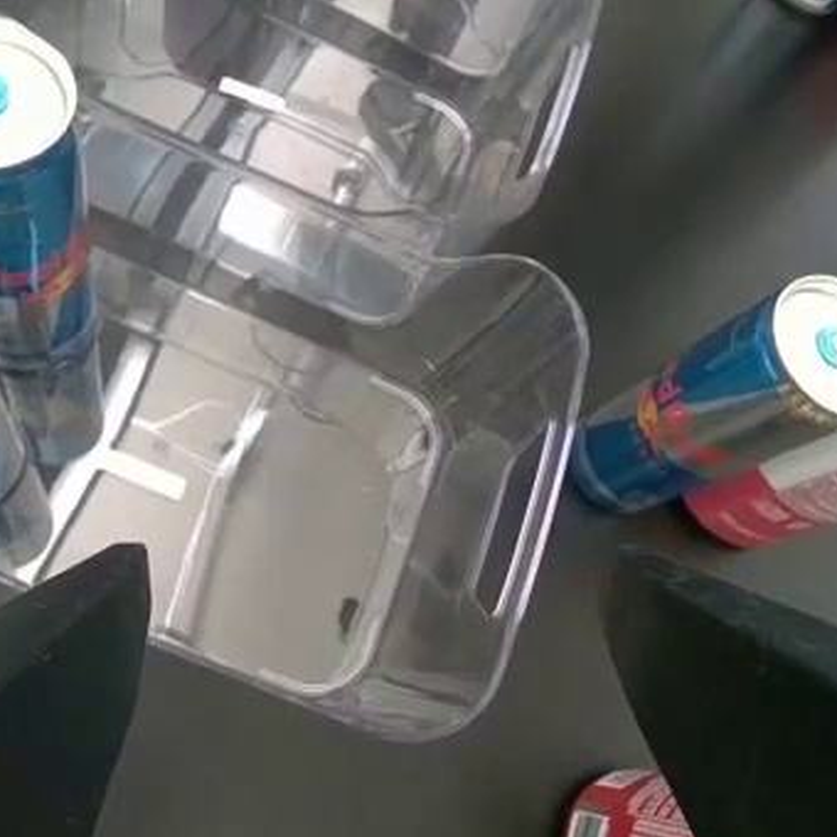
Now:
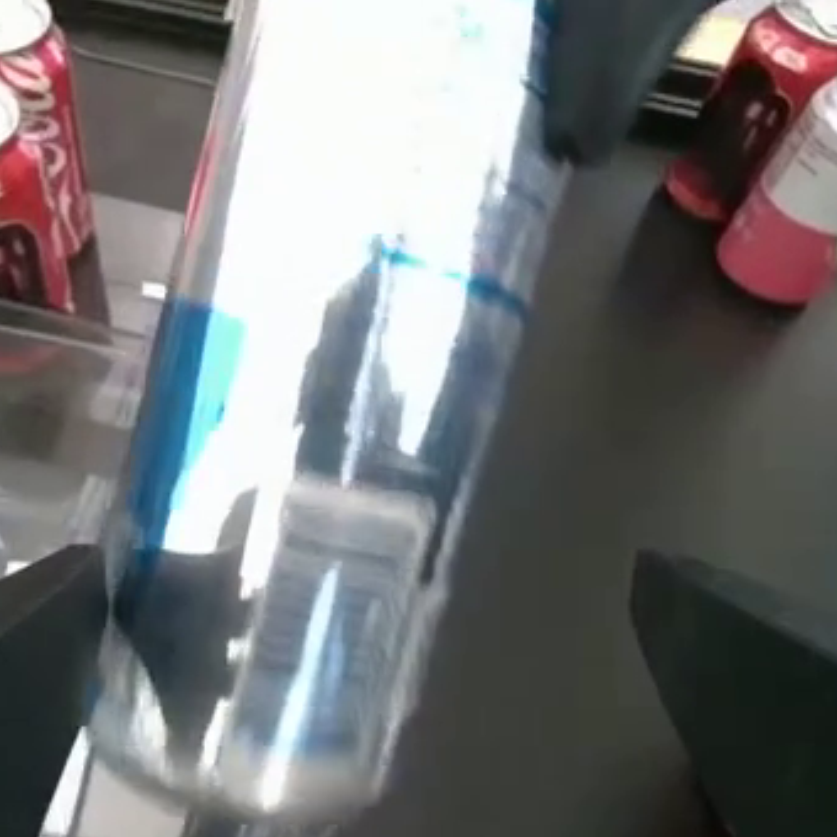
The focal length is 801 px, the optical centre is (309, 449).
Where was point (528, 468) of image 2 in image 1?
[646, 125]
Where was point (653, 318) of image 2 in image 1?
[781, 40]
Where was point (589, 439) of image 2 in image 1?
[701, 117]
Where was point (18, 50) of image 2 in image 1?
out of view
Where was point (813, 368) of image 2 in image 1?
out of view
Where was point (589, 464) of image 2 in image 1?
[696, 135]
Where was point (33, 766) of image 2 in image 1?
on the gripper
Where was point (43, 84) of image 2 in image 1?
out of view
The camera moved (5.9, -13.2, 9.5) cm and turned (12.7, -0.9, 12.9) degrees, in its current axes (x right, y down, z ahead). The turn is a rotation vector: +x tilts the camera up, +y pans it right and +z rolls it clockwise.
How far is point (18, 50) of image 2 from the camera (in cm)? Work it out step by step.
In image 1: out of view, so can't triangulate
Estimated depth ≈ 32.9 cm
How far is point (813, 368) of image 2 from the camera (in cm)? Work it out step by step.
In image 1: out of view, so can't triangulate
Estimated depth ≈ 44.8 cm
